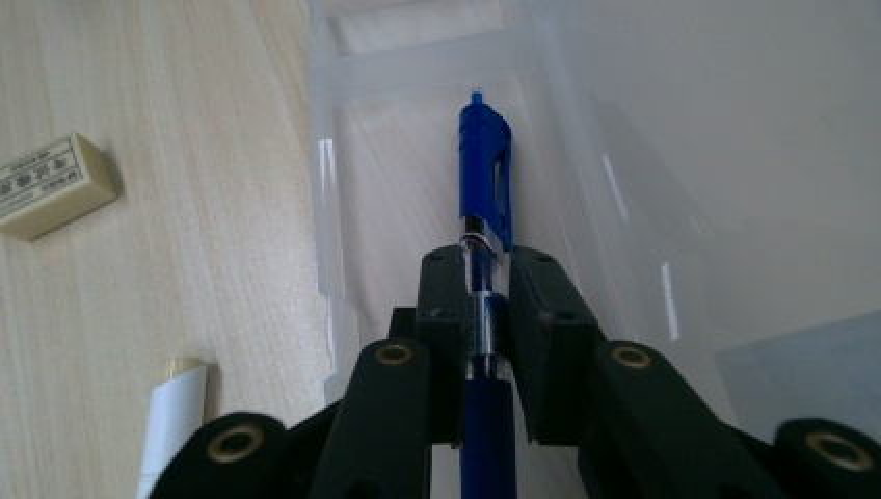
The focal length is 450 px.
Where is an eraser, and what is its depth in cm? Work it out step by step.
Pixel: (57, 184)
Opposite edges: (31, 152), (65, 221)
Size in pixels = sqrt((65 - 31)^2 + (221 - 152)^2) = 77 px
Actual size ≈ 2.4 cm
Depth = focal length * actual size / size in pixels = 450 * 2.4 / 77 = 14.0 cm
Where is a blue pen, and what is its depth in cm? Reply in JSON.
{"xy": [485, 129], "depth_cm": 12.2}
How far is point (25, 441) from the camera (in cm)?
12.6
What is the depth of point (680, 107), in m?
0.149
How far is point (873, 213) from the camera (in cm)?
13.2
